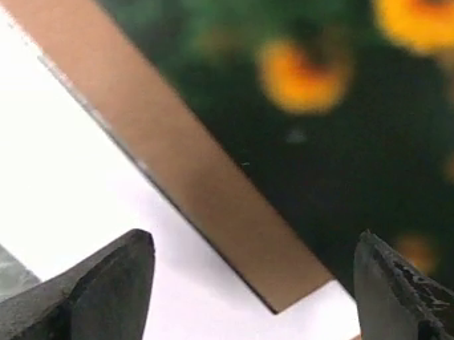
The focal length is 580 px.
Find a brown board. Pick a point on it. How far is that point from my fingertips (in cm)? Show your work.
Where the fingertips would meet: at (250, 241), depth ≈ 14.9 cm
Brown board: at (113, 76), depth ≈ 15.7 cm
Ahead = object depth − fingertip depth = 15.7 − 14.9 = 0.8 cm
Right of the fingertips ≈ -3.8 cm
Down from the fingertips ≈ -4.4 cm
Straight-line distance = √(ahead² + right² + down²) = √(0.8² + (-3.8)² + (-4.4)²) = 5.9 cm
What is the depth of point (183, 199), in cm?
17.5
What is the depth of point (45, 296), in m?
0.097
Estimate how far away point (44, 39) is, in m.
0.151
